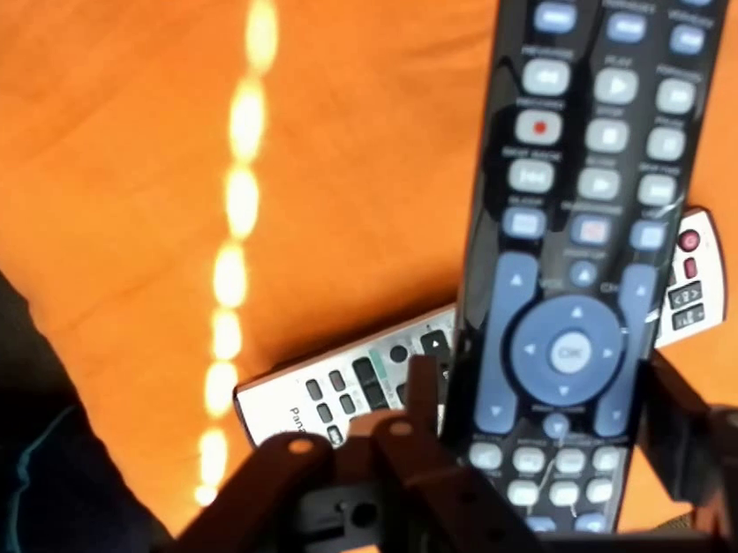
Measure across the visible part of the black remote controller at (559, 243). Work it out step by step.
Real size: about 4.4 cm
Opposite edges: (471, 226), (668, 265)
Apparent size = sqrt((668 - 471)^2 + (265 - 226)^2) = 201 px
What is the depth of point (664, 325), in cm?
25.5
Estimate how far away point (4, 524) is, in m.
0.391
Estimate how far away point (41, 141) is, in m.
0.237
